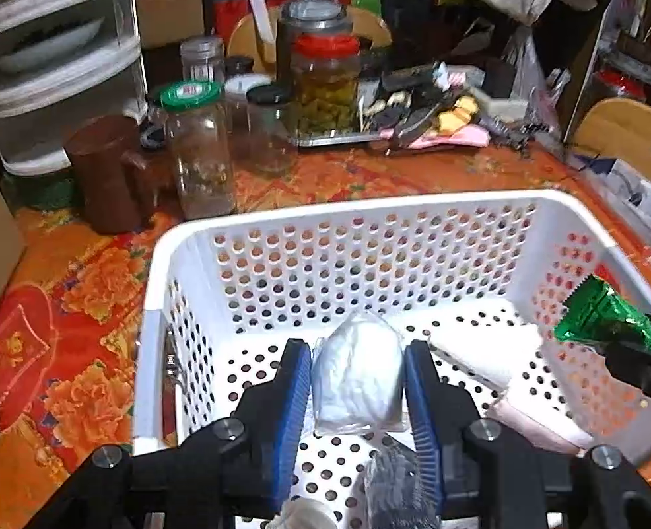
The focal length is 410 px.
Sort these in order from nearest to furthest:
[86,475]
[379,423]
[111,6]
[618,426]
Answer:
[86,475] < [379,423] < [618,426] < [111,6]

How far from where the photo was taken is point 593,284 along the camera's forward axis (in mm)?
144

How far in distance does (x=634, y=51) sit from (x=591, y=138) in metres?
1.513

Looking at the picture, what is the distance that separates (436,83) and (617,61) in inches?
66.52

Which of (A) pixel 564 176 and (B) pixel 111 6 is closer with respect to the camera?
(B) pixel 111 6

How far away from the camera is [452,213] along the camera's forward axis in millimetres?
281

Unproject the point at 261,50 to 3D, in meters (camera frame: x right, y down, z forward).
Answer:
(-0.152, -0.482, 0.826)

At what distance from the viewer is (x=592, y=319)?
0.475 feet

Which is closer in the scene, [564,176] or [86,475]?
[86,475]

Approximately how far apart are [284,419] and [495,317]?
29.9cm

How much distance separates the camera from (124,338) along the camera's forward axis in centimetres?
32.8

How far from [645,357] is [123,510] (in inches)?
7.22

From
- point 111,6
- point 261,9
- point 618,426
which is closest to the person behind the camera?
point 618,426

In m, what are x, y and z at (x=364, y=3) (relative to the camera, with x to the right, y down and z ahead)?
(0.088, -0.648, 0.861)

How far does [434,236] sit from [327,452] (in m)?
0.173

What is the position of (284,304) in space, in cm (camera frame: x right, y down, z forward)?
(-3.2, 3.1, 31.2)

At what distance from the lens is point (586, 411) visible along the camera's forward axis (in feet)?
0.843

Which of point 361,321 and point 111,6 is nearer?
point 361,321

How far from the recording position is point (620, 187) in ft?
1.975

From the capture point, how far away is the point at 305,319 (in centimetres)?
32.2

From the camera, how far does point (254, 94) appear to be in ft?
1.429

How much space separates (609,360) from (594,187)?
0.489 meters

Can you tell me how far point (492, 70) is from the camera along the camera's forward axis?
0.597m
